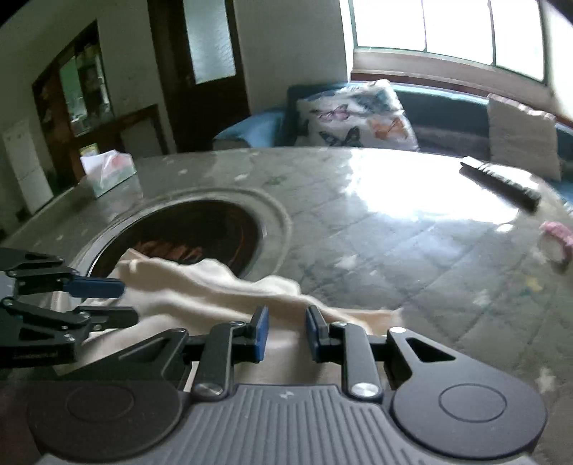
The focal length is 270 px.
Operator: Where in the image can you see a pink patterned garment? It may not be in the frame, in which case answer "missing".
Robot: missing
Operator: For this image, determine the depth of the spot at [134, 399].
Robot: I'd estimate 46 mm.
Operator: How far is the spot at [457, 275] to the spot at [93, 210]?
Robot: It comes to 595 mm.
Operator: Find a tissue box. Give the pixel, then the depth in mm. It may not be in the frame, in which case answer "missing".
Robot: [107, 172], 481 mm
